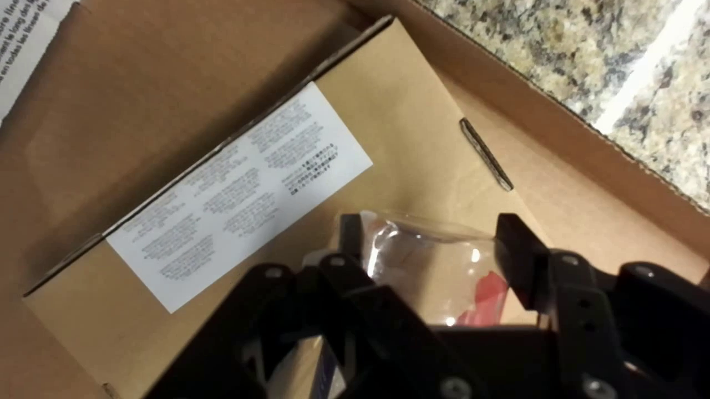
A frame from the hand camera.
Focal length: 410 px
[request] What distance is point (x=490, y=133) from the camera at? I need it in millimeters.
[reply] The depth is 230 mm.
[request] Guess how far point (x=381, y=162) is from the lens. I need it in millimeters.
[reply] Estimated at 202 mm.
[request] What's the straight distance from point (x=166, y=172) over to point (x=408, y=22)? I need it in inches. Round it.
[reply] Roughly 6 in.
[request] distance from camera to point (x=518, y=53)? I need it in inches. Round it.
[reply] Its depth is about 9 in.
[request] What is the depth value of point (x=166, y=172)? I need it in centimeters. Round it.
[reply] Approximately 22 cm.
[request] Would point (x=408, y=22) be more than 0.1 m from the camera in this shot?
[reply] Yes.
